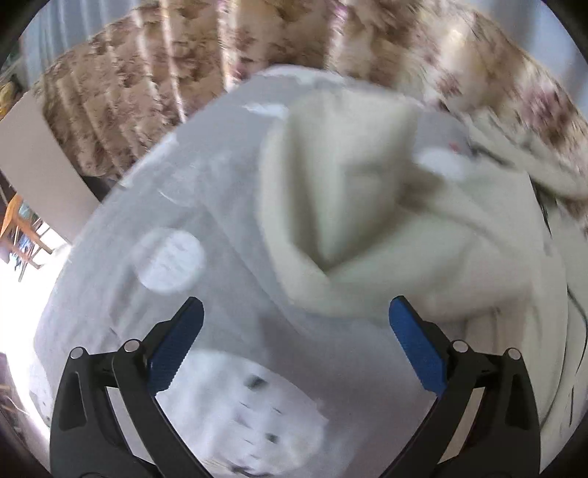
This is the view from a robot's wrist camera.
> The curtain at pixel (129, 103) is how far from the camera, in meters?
Roughly 0.628 meters.
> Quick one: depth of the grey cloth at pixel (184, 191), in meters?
Roughly 0.186 meters.
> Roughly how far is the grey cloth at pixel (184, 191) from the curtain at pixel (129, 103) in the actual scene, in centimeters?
Roughly 88.7 centimeters.
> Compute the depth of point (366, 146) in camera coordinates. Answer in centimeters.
Roughly 10.8 centimeters.
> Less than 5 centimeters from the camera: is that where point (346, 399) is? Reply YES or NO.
NO.
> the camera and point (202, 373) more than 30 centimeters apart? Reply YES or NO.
NO.
